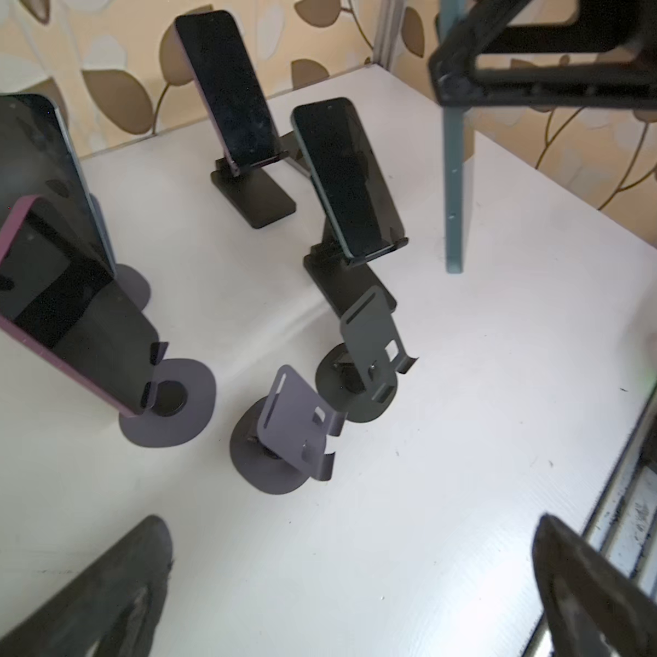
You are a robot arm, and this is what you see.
If the robot picked up the taller phone @ <22, 171>, it would carry it to the lilac empty stand @ <284, 433> by moving it to the right in the frame.
Considering only the image's vertical axis, the way the taller phone @ <22, 171> lies from the lilac empty stand @ <284, 433> is up.
